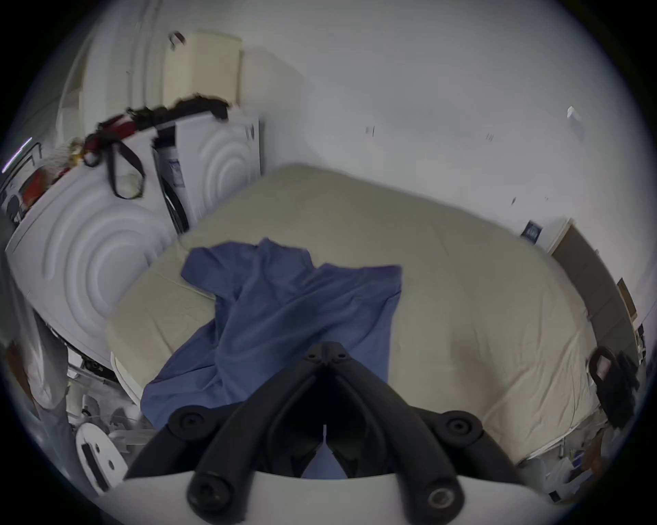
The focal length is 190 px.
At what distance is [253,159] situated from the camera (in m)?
0.913

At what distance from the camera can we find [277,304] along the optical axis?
36.8cm

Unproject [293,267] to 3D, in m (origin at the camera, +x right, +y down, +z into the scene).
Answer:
(-0.080, 0.009, 0.440)

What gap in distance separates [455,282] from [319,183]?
25.76 inches

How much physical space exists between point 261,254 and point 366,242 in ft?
0.950

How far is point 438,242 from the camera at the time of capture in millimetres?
606

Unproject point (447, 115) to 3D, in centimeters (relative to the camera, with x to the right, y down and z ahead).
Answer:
(59.3, -74.3, 66.4)

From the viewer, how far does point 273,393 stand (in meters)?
0.061

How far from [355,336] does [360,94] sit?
1060 millimetres

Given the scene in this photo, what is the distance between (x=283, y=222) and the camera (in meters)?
0.566

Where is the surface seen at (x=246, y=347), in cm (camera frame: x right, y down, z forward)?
(-14.0, 14.2, 29.1)

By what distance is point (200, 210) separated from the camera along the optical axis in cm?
65.2

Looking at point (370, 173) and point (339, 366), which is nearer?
point (339, 366)

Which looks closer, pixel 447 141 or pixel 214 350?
pixel 214 350

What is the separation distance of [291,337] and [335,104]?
3.500 ft

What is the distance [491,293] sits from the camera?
460 millimetres

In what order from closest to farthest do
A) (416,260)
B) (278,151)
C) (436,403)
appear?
(436,403) < (416,260) < (278,151)

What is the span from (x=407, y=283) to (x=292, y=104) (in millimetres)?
1068

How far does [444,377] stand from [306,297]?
323 mm

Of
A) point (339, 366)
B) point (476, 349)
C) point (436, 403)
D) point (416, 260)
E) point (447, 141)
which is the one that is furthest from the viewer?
point (447, 141)

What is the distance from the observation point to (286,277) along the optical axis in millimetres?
418

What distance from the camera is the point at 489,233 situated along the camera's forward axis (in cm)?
75.2
